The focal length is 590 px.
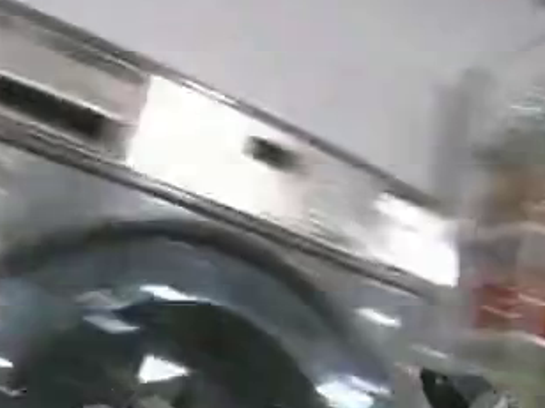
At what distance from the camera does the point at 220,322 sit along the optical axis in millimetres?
612

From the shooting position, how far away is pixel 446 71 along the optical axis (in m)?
2.093

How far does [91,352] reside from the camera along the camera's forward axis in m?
0.551

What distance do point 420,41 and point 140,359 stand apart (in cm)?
177.3

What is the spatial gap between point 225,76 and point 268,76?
0.137 meters

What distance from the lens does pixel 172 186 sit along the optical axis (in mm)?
592

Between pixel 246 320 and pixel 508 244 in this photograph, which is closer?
pixel 246 320

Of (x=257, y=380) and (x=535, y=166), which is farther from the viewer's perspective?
(x=535, y=166)

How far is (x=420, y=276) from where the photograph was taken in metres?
0.724

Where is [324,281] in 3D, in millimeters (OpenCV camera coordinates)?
(59, 88, 652)

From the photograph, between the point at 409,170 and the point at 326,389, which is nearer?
the point at 326,389

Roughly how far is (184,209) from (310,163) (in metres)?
0.156

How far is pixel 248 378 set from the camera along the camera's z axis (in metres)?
0.615

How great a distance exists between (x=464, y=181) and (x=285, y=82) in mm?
718

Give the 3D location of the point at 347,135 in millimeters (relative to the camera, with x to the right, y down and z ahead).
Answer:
(231, -208, 1810)

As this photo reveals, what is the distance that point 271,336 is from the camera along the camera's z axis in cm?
62.8

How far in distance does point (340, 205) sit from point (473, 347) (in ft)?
4.190

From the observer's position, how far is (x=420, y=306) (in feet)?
2.346

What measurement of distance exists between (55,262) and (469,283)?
1581mm

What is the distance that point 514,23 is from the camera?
7.699 feet

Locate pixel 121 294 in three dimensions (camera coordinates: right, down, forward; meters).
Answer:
(-0.148, 0.089, 0.574)
